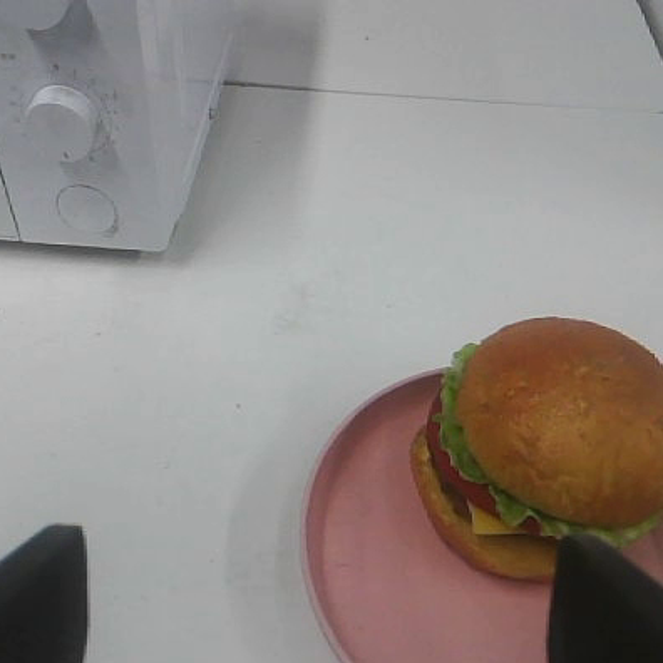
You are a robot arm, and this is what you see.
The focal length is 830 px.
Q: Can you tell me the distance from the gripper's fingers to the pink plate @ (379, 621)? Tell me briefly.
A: Roughly 10.3 inches.
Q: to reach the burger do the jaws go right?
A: Yes.
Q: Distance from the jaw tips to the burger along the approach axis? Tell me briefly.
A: Something like 7.9 inches.
